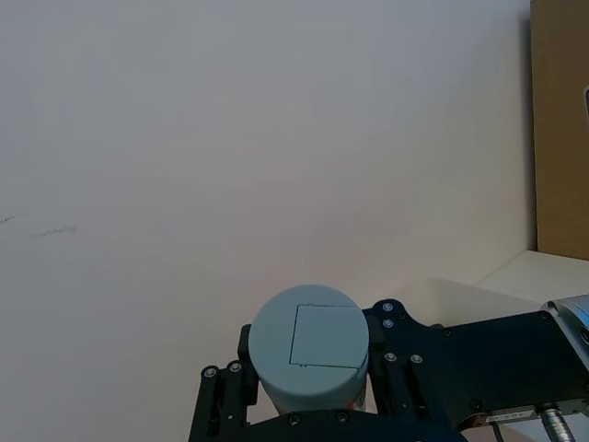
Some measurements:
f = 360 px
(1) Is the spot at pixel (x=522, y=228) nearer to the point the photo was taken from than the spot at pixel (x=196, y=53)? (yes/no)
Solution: No.
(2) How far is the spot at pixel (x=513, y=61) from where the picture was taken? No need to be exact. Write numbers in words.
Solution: Seventy-three centimetres.
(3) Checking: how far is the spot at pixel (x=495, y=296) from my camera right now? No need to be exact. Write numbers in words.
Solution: Fifty centimetres.
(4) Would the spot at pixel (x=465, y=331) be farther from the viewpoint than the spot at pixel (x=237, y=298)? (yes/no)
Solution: No.
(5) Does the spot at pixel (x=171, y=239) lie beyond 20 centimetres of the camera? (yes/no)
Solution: Yes.
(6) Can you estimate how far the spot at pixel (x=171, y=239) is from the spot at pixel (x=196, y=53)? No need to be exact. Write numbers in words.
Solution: Twenty-one centimetres.
